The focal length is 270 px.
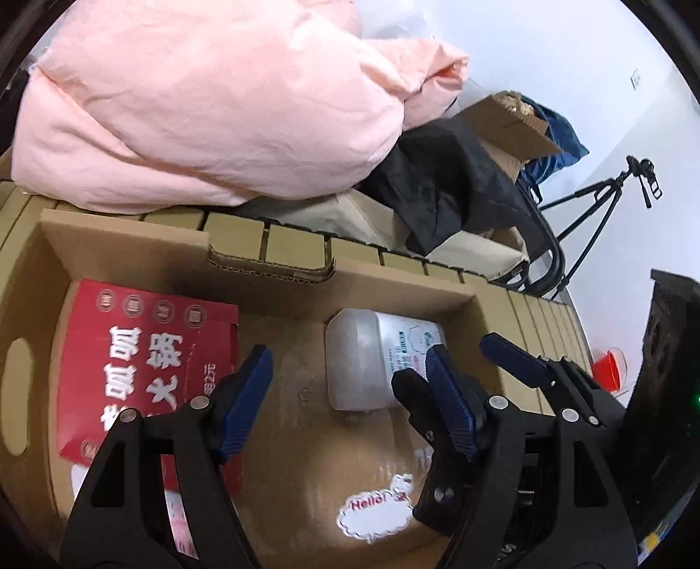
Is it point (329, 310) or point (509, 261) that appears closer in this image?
point (329, 310)

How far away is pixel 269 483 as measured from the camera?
0.123 metres

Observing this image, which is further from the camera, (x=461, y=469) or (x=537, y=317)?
(x=537, y=317)

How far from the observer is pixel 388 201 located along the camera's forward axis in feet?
0.923

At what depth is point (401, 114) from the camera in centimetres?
20.7

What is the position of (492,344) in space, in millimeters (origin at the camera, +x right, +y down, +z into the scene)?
(100, 45, 162)

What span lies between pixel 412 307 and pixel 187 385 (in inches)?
6.18

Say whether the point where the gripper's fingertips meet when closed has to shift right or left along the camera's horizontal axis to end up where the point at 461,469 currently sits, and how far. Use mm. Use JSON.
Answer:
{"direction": "right", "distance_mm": 37}

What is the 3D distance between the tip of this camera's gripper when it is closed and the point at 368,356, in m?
0.027

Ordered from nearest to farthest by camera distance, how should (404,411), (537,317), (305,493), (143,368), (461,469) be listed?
1. (461,469)
2. (143,368)
3. (305,493)
4. (404,411)
5. (537,317)

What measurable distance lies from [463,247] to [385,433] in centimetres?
25.5

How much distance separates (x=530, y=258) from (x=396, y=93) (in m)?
0.400

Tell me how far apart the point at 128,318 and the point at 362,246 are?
0.215 meters

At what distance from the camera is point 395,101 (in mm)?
195

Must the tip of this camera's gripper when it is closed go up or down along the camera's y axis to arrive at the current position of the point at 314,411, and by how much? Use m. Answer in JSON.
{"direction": "down", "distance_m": 0.052}

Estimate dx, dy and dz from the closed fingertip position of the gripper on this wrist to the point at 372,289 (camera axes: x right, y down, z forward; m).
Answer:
(0.016, -0.028, 0.041)

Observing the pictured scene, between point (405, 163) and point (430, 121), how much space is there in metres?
0.059

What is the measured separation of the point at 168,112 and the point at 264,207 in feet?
0.443

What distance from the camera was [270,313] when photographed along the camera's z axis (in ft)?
0.581

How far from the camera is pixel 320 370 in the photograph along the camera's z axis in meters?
0.177

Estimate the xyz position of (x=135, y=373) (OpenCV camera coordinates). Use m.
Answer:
(-0.106, 0.047, 0.098)

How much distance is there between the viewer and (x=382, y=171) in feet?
0.895

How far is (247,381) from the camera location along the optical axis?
8.6cm

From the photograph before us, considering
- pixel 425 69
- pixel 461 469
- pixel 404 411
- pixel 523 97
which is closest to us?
pixel 461 469

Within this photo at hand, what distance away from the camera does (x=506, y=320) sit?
0.319m

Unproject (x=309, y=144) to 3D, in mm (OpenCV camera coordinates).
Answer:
(-25, -89, 163)
